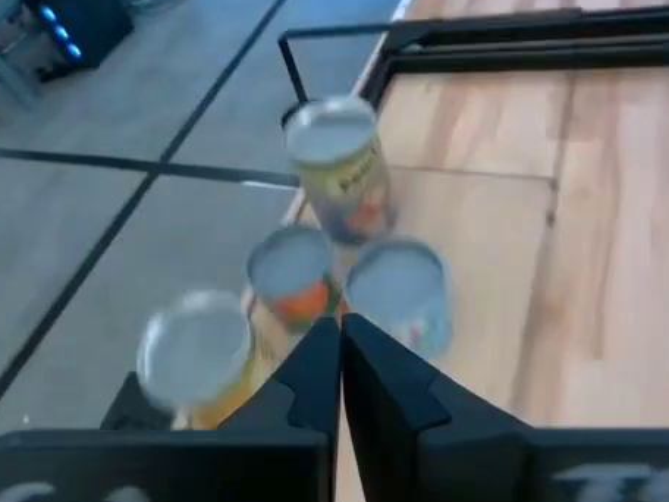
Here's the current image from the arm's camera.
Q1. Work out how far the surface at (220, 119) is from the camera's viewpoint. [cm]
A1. 205.4cm

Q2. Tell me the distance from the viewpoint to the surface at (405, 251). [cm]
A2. 30.6cm

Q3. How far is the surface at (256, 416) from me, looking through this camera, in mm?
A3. 61mm

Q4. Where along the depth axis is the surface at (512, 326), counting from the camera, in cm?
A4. 31.9cm

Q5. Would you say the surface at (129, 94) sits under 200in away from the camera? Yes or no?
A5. yes

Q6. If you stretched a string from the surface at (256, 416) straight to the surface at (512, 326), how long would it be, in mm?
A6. 288mm

